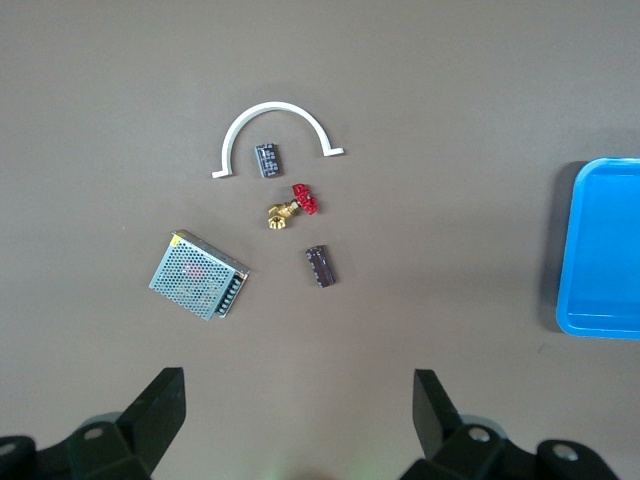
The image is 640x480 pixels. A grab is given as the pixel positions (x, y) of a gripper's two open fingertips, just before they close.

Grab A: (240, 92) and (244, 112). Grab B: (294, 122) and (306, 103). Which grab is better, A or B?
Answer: B

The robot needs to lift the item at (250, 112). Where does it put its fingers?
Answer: [[265, 98], [269, 118]]

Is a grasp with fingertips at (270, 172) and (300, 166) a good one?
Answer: No

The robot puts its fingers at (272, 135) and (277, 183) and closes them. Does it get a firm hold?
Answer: Yes

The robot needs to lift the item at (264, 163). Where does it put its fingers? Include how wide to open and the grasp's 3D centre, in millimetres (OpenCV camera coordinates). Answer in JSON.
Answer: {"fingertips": [[255, 164], [284, 157]], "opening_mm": 47, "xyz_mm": [-81, -127, 590]}

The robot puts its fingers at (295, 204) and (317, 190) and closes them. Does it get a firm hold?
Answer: Yes

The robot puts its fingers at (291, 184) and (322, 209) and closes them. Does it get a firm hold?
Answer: Yes

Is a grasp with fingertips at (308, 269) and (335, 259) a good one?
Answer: Yes

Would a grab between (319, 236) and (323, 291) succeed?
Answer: Yes

